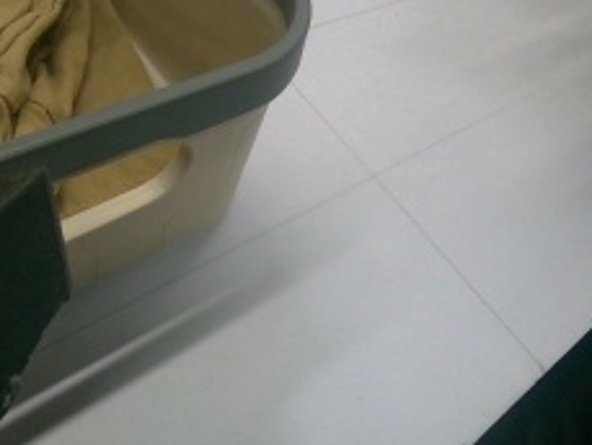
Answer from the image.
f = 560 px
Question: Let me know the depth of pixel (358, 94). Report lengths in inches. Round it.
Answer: The camera is separated from pixel (358, 94) by 11 inches.

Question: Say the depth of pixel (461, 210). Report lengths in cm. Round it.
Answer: In this image, the depth of pixel (461, 210) is roughly 25 centimeters.

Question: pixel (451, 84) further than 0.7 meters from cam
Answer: No

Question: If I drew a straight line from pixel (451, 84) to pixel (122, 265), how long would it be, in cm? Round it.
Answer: The Euclidean distance from pixel (451, 84) to pixel (122, 265) measures 20 centimeters.

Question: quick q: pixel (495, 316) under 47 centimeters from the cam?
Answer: Yes

